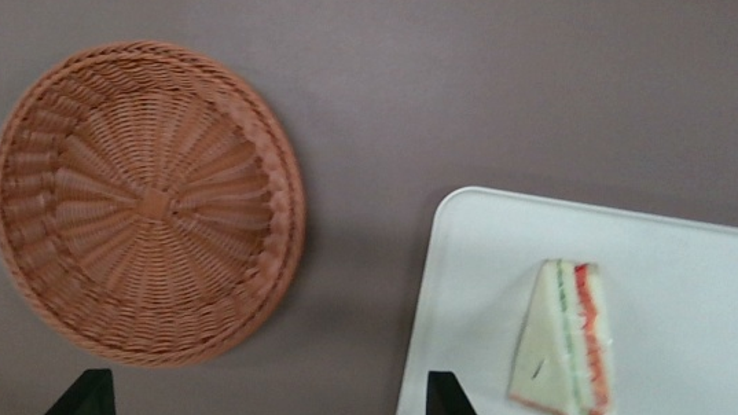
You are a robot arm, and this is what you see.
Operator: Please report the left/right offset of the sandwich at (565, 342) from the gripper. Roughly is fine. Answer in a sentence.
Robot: For the fingers to line up with the sandwich at (565, 342), the hand should shift 22 centimeters to the right.
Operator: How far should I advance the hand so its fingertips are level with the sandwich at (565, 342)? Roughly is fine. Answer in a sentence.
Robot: In the pointing direction, the distance still to close between the jaws and the sandwich at (565, 342) is 26 centimeters.
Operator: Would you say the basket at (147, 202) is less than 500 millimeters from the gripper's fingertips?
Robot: Yes
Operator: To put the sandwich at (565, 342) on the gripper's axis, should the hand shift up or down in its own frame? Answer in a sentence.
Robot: In the end effector's frame, pointing straight at the sandwich at (565, 342) requires the gripper to move down.
